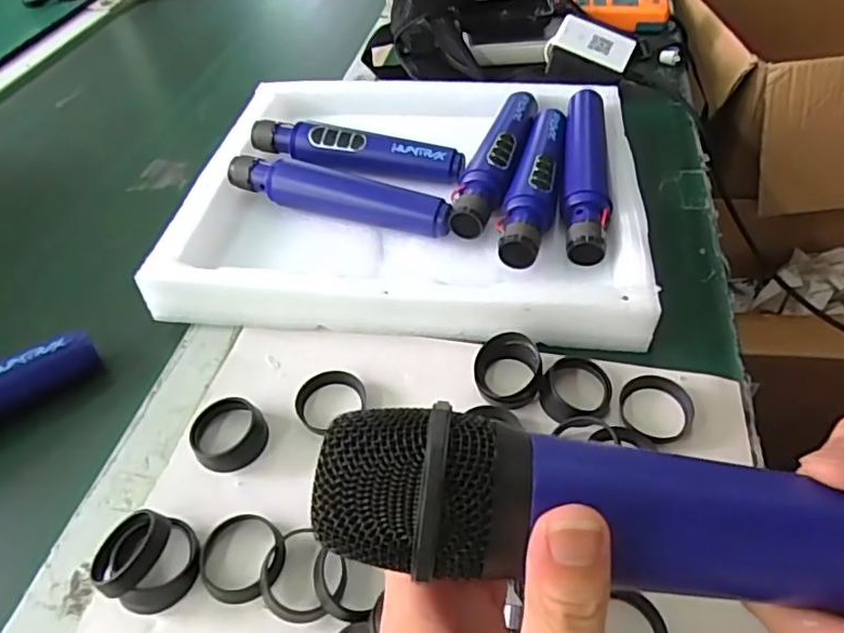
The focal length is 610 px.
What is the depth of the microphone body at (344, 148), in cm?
52.6
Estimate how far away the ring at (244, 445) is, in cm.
37.4
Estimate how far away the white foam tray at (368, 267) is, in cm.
51.3
